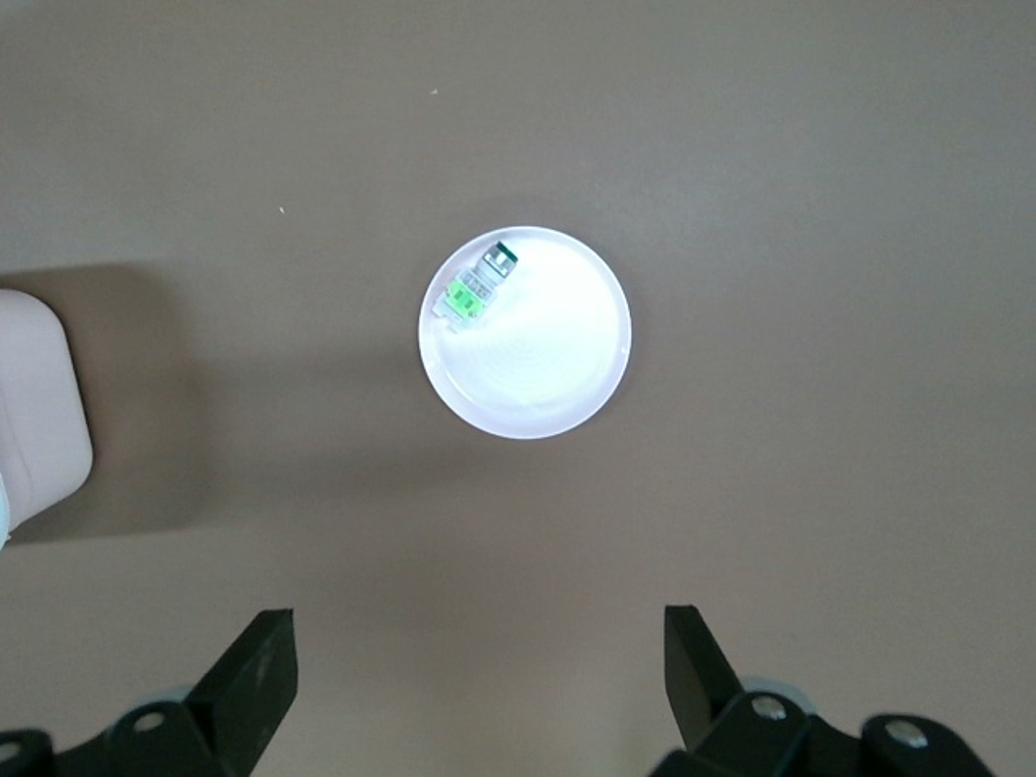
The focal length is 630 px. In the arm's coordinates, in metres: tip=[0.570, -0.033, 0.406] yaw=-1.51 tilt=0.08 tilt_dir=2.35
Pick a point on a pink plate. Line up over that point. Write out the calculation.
Pink plate: pixel (549, 381)
Where the gripper would land: (533, 379)
Gap right in the picture ≈ 0.014 m
Gap up in the picture ≈ -0.001 m
Picture right, in the arm's axes = (cos(yaw), sin(yaw)) = (cos(-1.51), sin(-1.51)) = (0.061, -0.998)
Picture up, in the arm's axes = (-sin(yaw), cos(yaw)) = (0.998, 0.061)
Move = gap right * picture right + gap up * picture up = 0.014 * (0.061, -0.998) + (-0.001) * (0.998, 0.061) = (0.000, -0.014) m
Goal = tip + move = (0.570, -0.033) + (0.000, -0.014) = (0.570, -0.047) m
Length of the move = sqrt(0.000^2 + (-0.014)^2) = 0.014 m
Lined up to begin with (within 0.02 m)? 0.014 < 0.02, so yes
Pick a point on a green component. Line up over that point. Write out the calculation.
Green component: pixel (479, 284)
Where the gripper would land: (533, 379)
Gap right in the picture ≈ -0.044 m
Gap up in the picture ≈ 0.086 m
Picture right, in the arm's axes = (cos(yaw), sin(yaw)) = (cos(-1.51), sin(-1.51)) = (0.061, -0.998)
Picture up, in the arm's axes = (-sin(yaw), cos(yaw)) = (0.998, 0.061)
Move = gap right * picture right + gap up * picture up = -0.044 * (0.061, -0.998) + 0.086 * (0.998, 0.061) = (0.083, 0.049) m
Goal = tip + move = (0.570, -0.033) + (0.083, 0.049) = (0.653, 0.016) m
Length of the move = sqrt(0.083^2 + 0.049^2) = 0.096 m
Lined up to begin with (within 0.02 m)? 0.096 >= 0.02, so no
